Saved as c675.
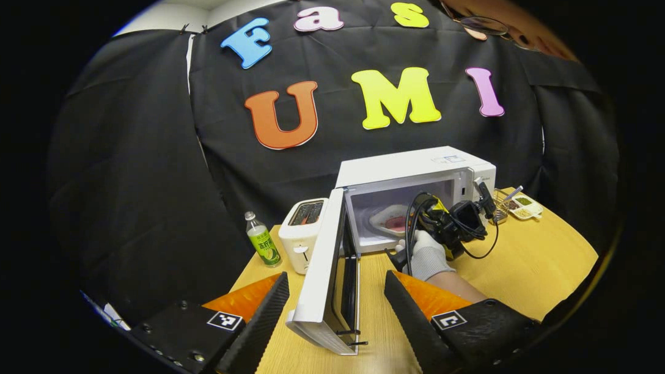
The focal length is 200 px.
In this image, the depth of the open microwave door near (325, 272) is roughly 18.8 centimetres.
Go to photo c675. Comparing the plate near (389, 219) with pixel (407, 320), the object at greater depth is the plate near (389, 219).
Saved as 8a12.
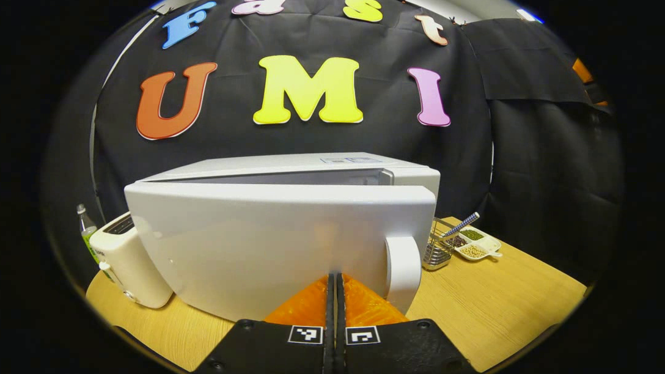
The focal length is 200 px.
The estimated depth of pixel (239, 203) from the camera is 12.0 centimetres.
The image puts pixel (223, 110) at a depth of 46.6 centimetres.
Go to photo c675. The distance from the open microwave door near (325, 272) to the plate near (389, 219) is 41.1 centimetres.
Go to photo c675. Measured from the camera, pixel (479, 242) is 41.6 centimetres away.
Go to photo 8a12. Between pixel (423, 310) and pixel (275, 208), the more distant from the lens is pixel (423, 310).
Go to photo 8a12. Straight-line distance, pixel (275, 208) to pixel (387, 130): 58.0 centimetres.
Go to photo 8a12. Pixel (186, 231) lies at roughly 12.5 centimetres from the camera.
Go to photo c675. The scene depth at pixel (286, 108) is 68.7 centimetres.
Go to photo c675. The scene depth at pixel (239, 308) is 8.4 centimetres.
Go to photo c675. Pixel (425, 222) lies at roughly 31.0 centimetres from the camera.
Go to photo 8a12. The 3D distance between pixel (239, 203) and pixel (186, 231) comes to 6.6 centimetres.
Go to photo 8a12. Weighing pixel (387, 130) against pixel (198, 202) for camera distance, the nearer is pixel (198, 202).
